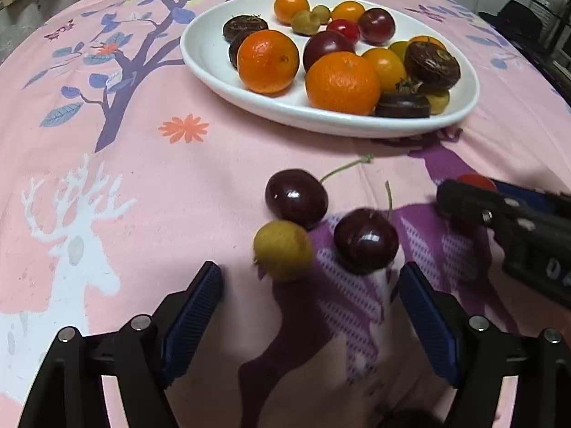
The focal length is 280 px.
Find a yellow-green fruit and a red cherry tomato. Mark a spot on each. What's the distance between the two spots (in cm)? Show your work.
Yellow-green fruit: pixel (282, 245), depth ≈ 11.0 cm
Red cherry tomato: pixel (343, 26), depth ≈ 22.5 cm
Difference across the image ≈ 17.9 cm
Depth difference = 22.5 - 11.0 = 11.5 cm
Straight-line distance = √(difference across the image² + depth difference²) = √(17.9² + 11.5²) = 21.3 cm
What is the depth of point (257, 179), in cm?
15.2
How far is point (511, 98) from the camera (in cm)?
25.2
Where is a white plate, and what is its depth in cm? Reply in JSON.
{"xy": [203, 44], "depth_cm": 20.3}
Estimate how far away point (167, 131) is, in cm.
16.4
